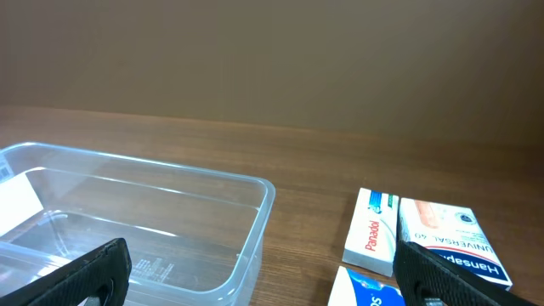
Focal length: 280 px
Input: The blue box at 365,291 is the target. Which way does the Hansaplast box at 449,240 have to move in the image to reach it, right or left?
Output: left
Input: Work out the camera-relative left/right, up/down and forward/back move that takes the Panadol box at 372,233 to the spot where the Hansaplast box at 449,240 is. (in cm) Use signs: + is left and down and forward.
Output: -7.1, 0.1, -2.4
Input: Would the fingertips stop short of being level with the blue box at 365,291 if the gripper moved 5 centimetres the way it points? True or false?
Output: True.
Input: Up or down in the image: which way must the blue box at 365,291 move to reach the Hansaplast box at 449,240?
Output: up
